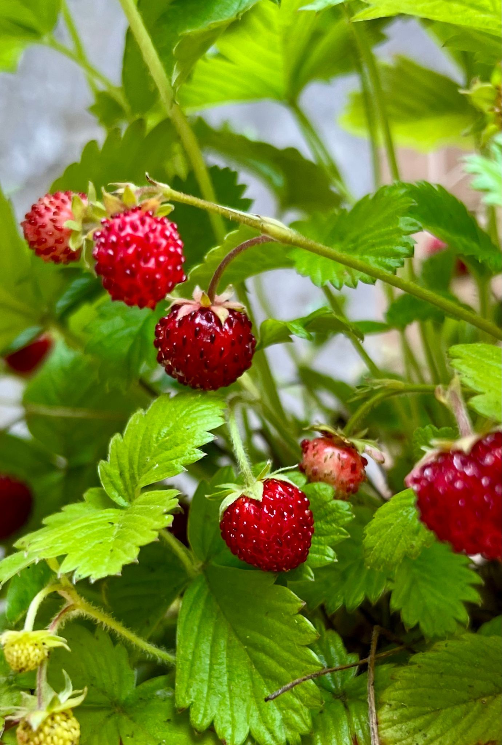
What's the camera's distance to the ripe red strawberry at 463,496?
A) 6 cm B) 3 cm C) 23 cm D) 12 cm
D
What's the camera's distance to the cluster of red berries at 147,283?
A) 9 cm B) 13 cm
B
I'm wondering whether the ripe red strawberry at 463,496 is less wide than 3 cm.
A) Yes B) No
A
